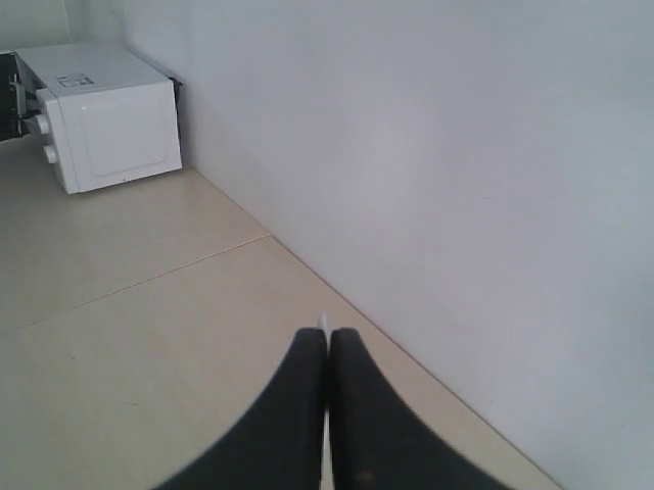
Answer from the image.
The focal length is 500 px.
sensor-to-white box-like appliance at (102, 117) distance:
1216mm
the surface at (243, 91) z distance from camera:
1088mm
